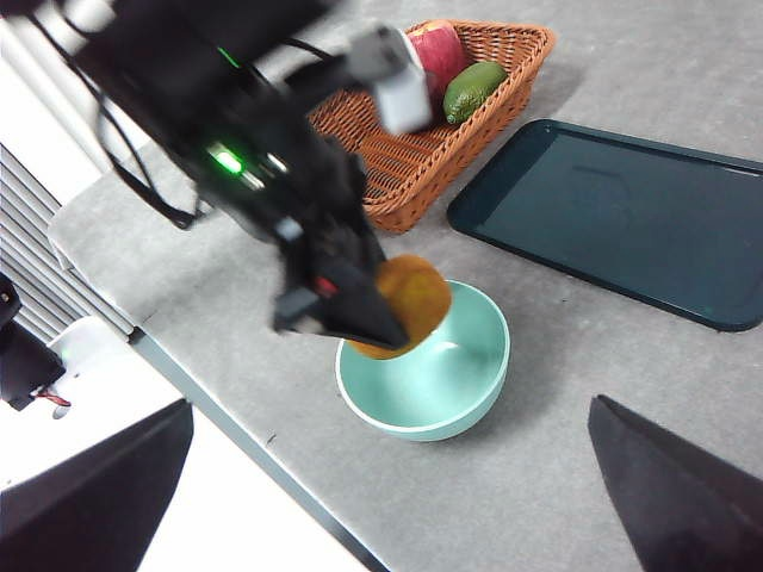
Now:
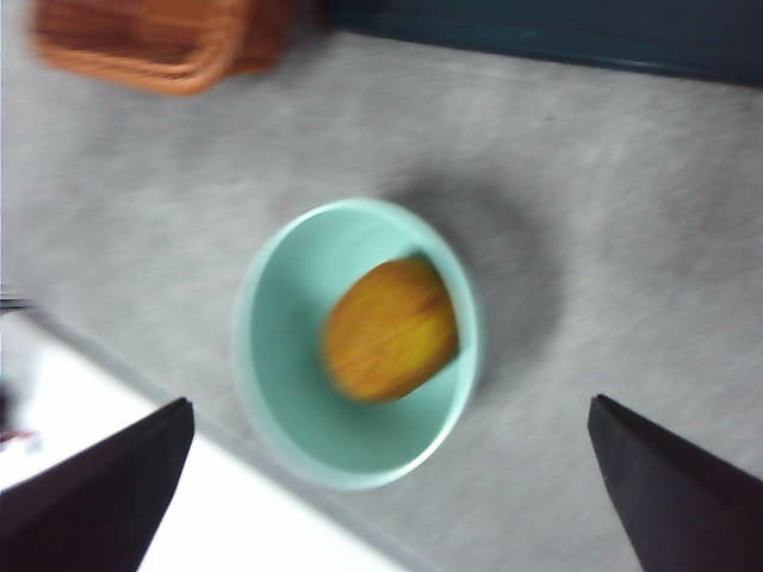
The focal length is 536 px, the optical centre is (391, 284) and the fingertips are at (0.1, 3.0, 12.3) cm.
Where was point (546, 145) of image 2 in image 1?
[559, 312]
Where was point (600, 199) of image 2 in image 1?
[585, 346]
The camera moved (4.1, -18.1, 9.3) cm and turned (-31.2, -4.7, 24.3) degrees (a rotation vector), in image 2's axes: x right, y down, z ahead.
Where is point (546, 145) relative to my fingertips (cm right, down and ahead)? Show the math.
Match in image 1: (559, 312)
Lens distortion: small
Corrected for the turn = (559, 312) rotated by (31.2, 4.7, -24.3) degrees = (568, -104)
Disparity in y = -104 - 145 = -249 px
Pixels from centre = -104 - 284 = -388 px
Depth = (focal length × move down - pixels from centre × move ahead) / disparity = (536 × (-18.1) - (-388) × 9.3) / (-249) = (-9701.6 - (-3608.4)) / (-249) = -6093.2 / (-249) = 24.5 cm
Right of the camera = (x - centre x) × depth / focal length = (546 - 391) × 24.5 / 536 = 7.1 cm
Down from the camera = (y - centre y) × depth / focal length = (145 - 284) × 24.5 / 536 = -6.4 cm
From the fingertips = (right, down, depth) - fingertips = (7.1, -6.4, 24.5) - (0.1, 3.0, 12.3) = (7.0, -9.4, 12.2) cm
Between the fingers? no
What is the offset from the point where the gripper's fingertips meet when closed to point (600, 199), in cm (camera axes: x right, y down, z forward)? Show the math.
Match in image 1: (585, 346)
Lens distortion: small
Corrected for the turn = (585, 346) rotated by (31.2, 4.7, -24.3) degrees = (608, -74)
Disparity in y = -74 - 199 = -273 px
Pixels from centre = -74 - 284 = -358 px
Depth = (focal length × move down - pixels from centre × move ahead) / disparity = (536 × (-18.1) - (-358) × 9.3) / (-273) = (-9701.6 - (-3329.4)) / (-273) = -6372.2 / (-273) = 23.3 cm
Right of the camera = (x - centre x) × depth / focal length = (600 - 391) × 23.3 / 536 = 9.1 cm
Down from the camera = (y - centre y) × depth / focal length = (199 - 284) × 23.3 / 536 = -3.7 cm
From the fingertips = (right, down, depth) - fingertips = (9.1, -3.7, 23.3) - (0.1, 3.0, 12.3) = (9.0, -6.7, 11.0) cm
Between the fingers? no
